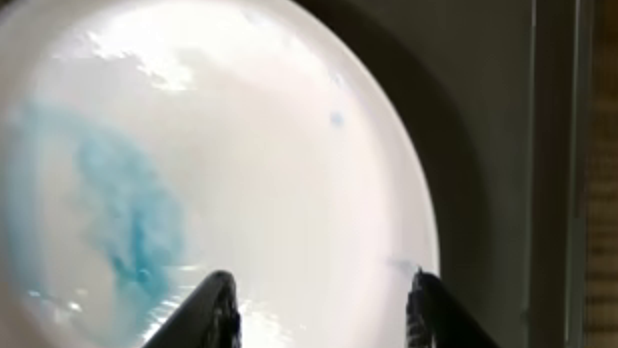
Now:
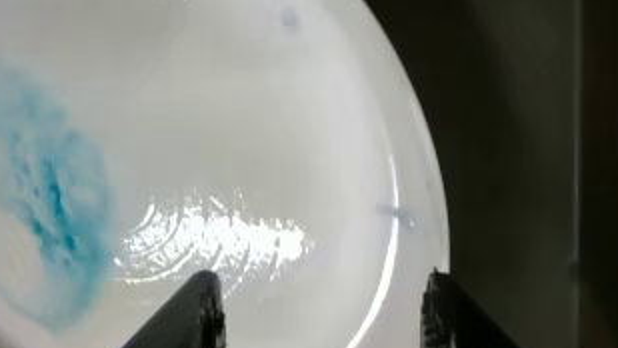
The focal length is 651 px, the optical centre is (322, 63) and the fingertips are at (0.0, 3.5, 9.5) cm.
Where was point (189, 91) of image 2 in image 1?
[254, 164]
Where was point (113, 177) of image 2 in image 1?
[186, 226]
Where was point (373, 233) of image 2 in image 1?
[381, 280]
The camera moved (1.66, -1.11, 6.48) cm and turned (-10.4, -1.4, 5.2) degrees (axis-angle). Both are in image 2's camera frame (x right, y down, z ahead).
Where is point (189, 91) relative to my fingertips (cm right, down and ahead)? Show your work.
In image 1: (254, 164)
Lens distortion: small
Without the rotation = (254, 164) rotated by (10.4, 1.4, -5.2) degrees = (275, 50)
Parallax in x = 275 - 189 = 86 px
Pixels from centre = 275 - 322 = -47 px
Depth = (focal length × move right - pixels from centre × move ahead) / parallax = (651 × 1.66 - (-47) × 6.48) / 86 = (1080.66 - (-304.56)) / 86 = 1385.22 / 86 = 16.1 cm
Right of the camera = (x - centre x) × depth / focal length = (189 - 322) × 16.1 / 651 = -3.3 cm
Down from the camera = (y - centre y) × depth / focal length = (91 - 63) × 16.1 / 651 = 0.7 cm
From the fingertips = (right, down, depth) - fingertips = (-3.3, 0.7, 16.1) - (0.0, 3.5, 9.5) = (-3.3, -2.8, 6.6) cm
Is that point where the fingertips would close? no
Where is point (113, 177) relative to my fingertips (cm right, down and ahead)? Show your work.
In image 1: (186, 226)
Lens distortion: small
Without the rotation = (186, 226) rotated by (10.4, 1.4, -5.2) degrees = (216, 115)
Parallax in x = 216 - 113 = 103 px
Pixels from centre = 216 - 322 = -106 px
Depth = (focal length × move right - pixels from centre × move ahead) / parallax = (651 × 1.66 - (-106) × 6.48) / 103 = (1080.66 - (-686.88)) / 103 = 1767.54 / 103 = 17.2 cm
Right of the camera = (x - centre x) × depth / focal length = (113 - 322) × 17.2 / 651 = -5.5 cm
Down from the camera = (y - centre y) × depth / focal length = (177 - 63) × 17.2 / 651 = 3.0 cm
From the fingertips = (right, down, depth) - fingertips = (-5.5, 3.0, 17.2) - (0.0, 3.5, 9.5) = (-5.5, -0.5, 7.7) cm
Is that point where the fingertips would close? no
